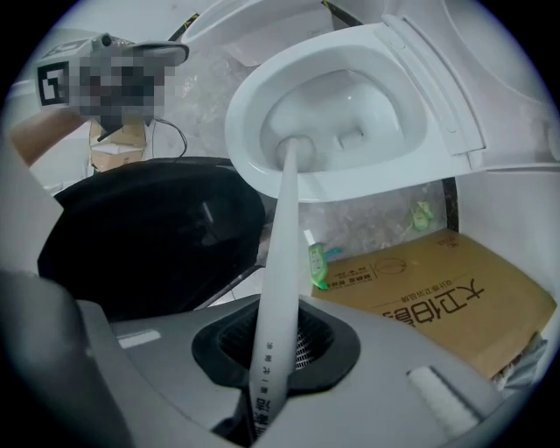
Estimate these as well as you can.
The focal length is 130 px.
Work out how far the spot at (298, 111) is from the camera's viewpoint. In inches, please. Write numbers in words. twelve inches
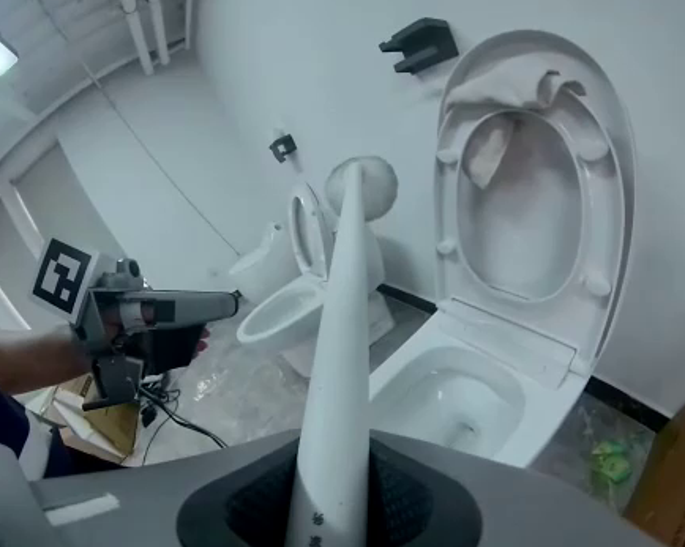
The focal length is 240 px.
Work out how far the spot at (497, 241) is from the camera's viewpoint. In inches, please. Write numbers in words. eighteen inches
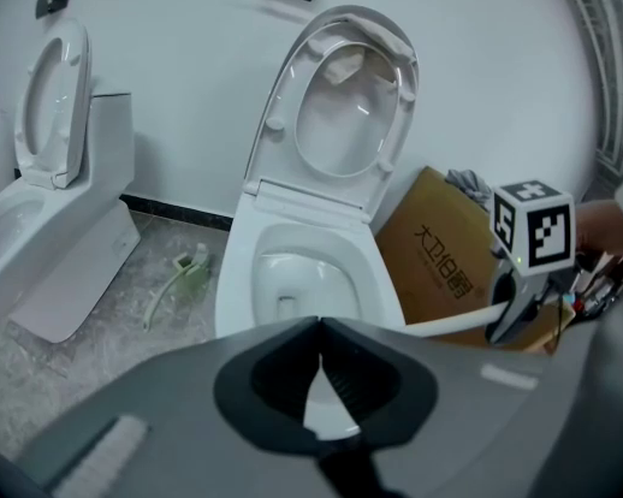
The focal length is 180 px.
Work out how far the spot at (223, 142) is from the camera's viewpoint. In inches, please. Write numbers in words. twenty-three inches
